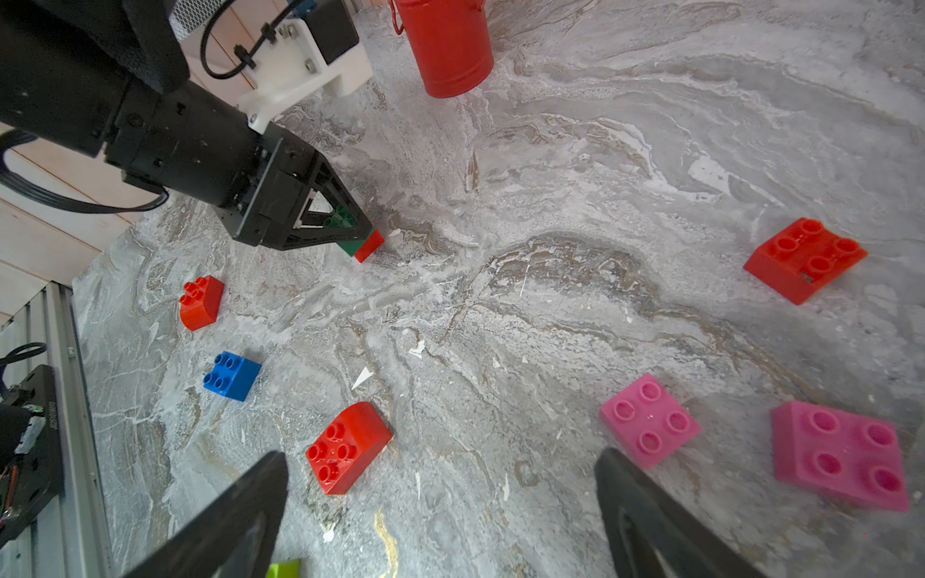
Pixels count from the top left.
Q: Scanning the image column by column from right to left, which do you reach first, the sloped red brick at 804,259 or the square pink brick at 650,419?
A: the sloped red brick
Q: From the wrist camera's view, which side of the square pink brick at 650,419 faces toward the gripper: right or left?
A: left
